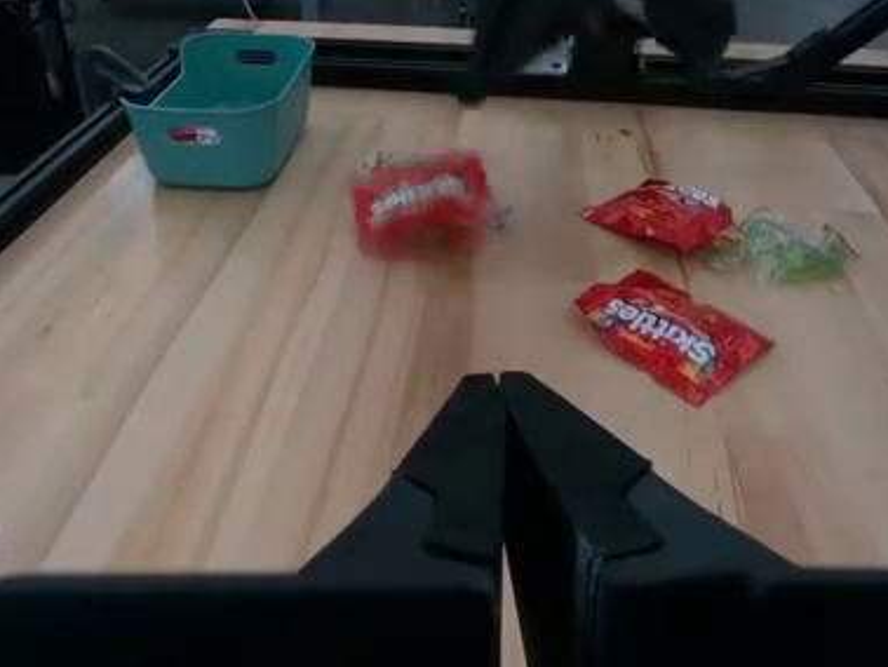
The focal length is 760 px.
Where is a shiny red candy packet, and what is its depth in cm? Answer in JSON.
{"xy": [670, 332], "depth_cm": 36.2}
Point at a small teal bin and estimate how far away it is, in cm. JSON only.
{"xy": [219, 125], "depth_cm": 46.4}
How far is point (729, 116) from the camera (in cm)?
61.0
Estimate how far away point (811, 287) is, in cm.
41.3
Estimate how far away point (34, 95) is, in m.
2.19
